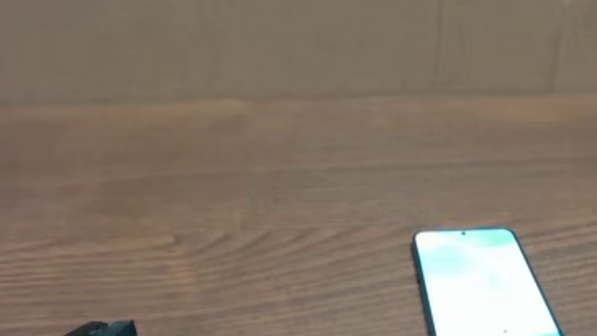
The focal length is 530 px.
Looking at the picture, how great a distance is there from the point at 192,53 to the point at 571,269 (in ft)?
1.451

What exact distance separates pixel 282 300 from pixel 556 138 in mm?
338

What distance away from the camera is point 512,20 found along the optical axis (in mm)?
575

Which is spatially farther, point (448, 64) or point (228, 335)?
point (448, 64)

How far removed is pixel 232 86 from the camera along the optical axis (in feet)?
2.038

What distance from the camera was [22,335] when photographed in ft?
1.096

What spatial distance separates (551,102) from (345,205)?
32.0 centimetres

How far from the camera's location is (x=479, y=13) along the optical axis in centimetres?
57.4

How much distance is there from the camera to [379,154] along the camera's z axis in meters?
0.496

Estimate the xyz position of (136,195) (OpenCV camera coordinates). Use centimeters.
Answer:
(-12.8, 2.2, 45.5)

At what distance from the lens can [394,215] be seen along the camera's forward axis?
412 millimetres

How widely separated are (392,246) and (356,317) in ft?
0.238

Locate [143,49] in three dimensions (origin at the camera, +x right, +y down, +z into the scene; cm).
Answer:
(-16.3, -12.7, 60.4)

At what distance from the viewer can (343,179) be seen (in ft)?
1.514

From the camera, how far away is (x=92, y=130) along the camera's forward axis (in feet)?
1.855

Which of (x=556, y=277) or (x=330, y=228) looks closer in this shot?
(x=556, y=277)

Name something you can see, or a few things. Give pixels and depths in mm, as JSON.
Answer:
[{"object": "phone", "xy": [502, 331], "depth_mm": 296}]

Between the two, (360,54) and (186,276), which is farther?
(360,54)
